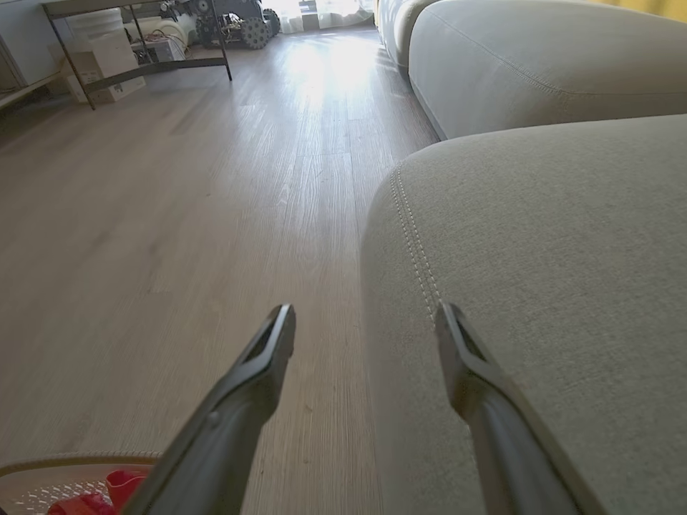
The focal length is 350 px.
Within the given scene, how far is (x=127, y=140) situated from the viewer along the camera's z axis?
1.407m

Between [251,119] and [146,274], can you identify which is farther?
[251,119]

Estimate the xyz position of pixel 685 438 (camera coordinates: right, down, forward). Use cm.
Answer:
(12.6, 6.7, 12.1)

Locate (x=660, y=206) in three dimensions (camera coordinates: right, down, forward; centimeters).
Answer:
(20.0, -3.2, 21.0)

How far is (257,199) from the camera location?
3.126 feet

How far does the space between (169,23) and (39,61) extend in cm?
109.3

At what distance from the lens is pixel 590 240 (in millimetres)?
201

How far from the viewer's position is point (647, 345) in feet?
0.488

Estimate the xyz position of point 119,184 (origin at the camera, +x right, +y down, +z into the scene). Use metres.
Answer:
(-0.681, -0.223, 1.113)

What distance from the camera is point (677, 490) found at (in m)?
0.111

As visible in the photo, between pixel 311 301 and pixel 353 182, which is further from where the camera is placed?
pixel 353 182

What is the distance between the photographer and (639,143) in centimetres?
27.5

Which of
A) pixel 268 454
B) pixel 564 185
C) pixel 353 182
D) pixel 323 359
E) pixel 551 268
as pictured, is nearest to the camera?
pixel 551 268

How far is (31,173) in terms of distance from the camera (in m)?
1.259

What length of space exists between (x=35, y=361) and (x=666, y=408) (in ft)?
2.705

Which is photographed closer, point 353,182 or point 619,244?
point 619,244

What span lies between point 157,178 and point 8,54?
1.111 m

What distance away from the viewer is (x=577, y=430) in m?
0.135

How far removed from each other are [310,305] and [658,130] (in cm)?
52.6

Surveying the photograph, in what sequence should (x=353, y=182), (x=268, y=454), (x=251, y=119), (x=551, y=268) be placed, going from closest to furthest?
(x=551, y=268), (x=268, y=454), (x=353, y=182), (x=251, y=119)

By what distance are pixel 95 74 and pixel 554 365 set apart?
7.384 feet

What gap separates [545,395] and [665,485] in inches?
1.85

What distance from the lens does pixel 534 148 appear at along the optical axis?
29.8 cm
